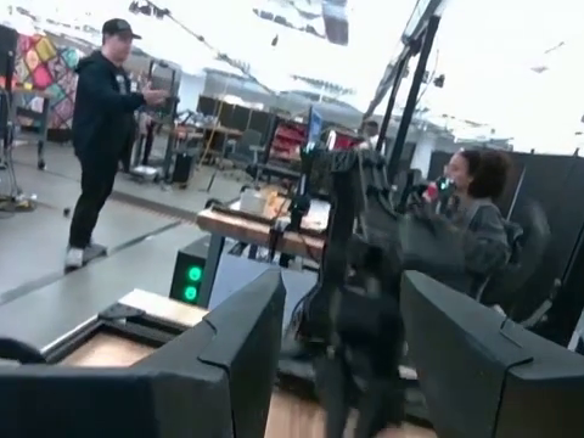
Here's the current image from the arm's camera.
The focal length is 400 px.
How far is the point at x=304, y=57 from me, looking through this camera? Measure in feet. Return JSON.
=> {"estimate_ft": 16.4}
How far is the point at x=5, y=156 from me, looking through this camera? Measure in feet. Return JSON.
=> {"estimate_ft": 13.1}
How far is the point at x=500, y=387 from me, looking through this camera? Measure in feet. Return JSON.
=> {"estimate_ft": 0.2}
